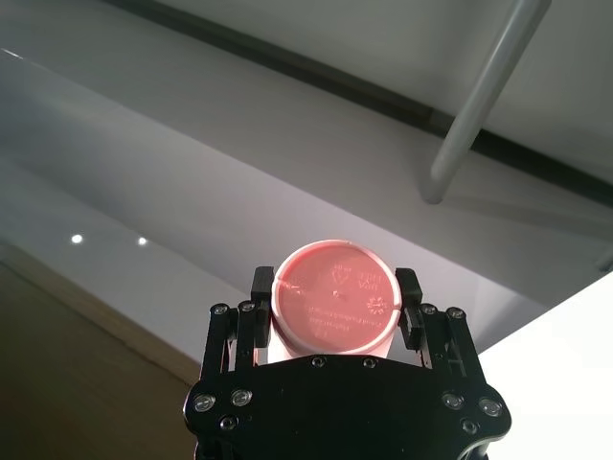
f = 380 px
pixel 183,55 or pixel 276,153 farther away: Pixel 183,55
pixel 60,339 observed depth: 0.971 meters
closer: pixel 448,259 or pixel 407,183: Pixel 448,259
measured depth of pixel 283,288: 0.154 meters
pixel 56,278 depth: 1.058 meters
